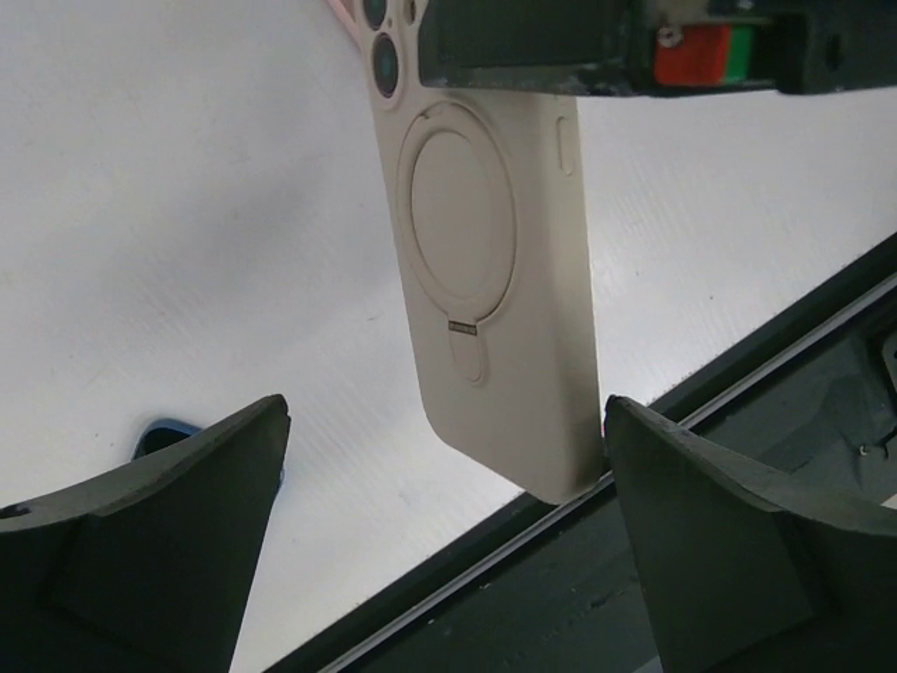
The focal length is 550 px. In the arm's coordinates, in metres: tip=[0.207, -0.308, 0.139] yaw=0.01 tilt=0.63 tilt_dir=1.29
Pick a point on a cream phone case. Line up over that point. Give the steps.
Cream phone case: pixel (481, 164)
Going straight down, the gripper lands at: (436, 389)
Gap right in the image ≈ 0.006 m
Gap up in the image ≈ 0.063 m
Image right, in the arm's axes = (cos(yaw), sin(yaw)) = (cos(0.01), sin(0.01)) = (1.000, 0.010)
Image up, in the arm's axes = (-sin(yaw), cos(yaw)) = (-0.010, 1.000)
Move = gap right * image right + gap up * image up = 0.006 * (1.000, 0.010) + 0.063 * (-0.010, 1.000) = (0.005, 0.063) m
New position = tip + move = (0.207, -0.308) + (0.005, 0.063) = (0.212, -0.245) m
Distance to move = sqrt(0.005^2 + 0.063^2) = 0.063 m
Lined up already (within 0.02 m)? 0.063 >= 0.02, so no
